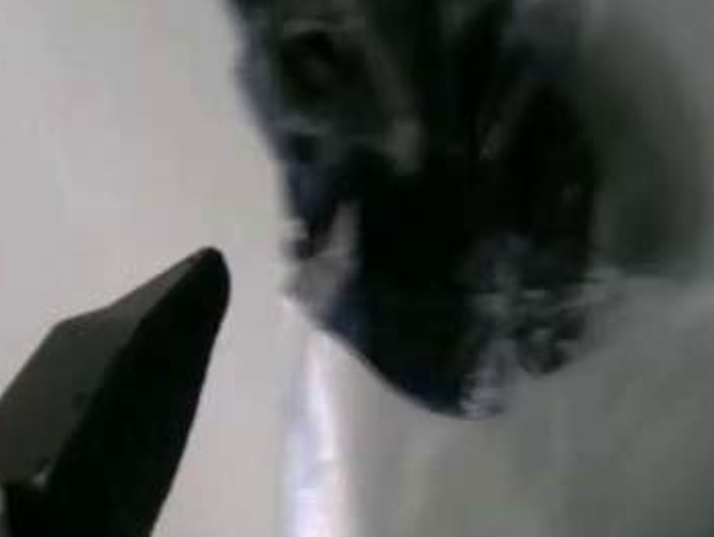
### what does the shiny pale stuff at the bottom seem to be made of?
it's hard to be sure with the blur, but it looks like it could be thin plastic.

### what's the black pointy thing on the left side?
it looks like one of the gripper's own fingers.

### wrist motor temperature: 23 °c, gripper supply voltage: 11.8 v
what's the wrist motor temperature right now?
23 °c

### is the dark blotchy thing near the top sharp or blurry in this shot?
it's blurry, so its details are hard to make out.

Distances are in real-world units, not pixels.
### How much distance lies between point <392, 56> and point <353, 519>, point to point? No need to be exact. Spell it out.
Four inches.

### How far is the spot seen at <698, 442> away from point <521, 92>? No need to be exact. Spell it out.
Three inches.

